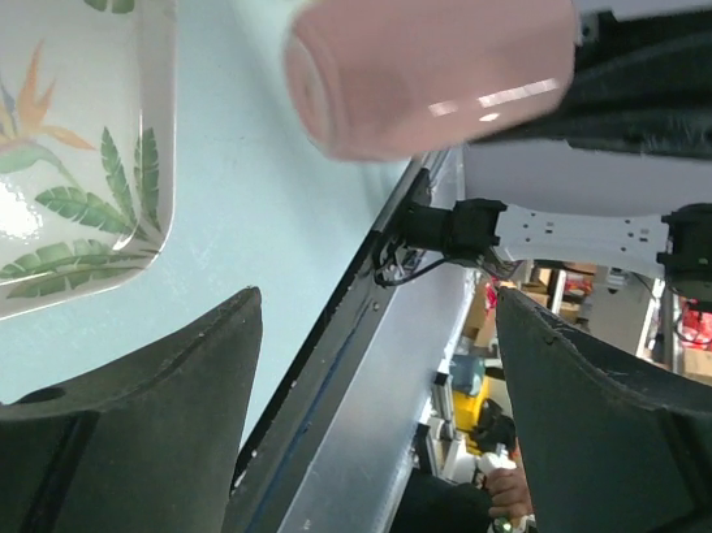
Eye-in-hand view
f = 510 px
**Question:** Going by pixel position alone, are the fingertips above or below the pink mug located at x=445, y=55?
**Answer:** below

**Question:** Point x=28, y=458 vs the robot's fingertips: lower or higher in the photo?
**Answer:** lower

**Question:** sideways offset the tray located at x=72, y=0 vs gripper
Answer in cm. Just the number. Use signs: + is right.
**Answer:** -15.2

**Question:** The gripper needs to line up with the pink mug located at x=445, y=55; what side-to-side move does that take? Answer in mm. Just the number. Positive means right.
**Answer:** +27

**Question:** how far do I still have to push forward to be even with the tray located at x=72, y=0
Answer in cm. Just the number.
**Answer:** 16.9

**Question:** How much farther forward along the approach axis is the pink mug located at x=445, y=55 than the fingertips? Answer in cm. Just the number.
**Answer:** 10.5

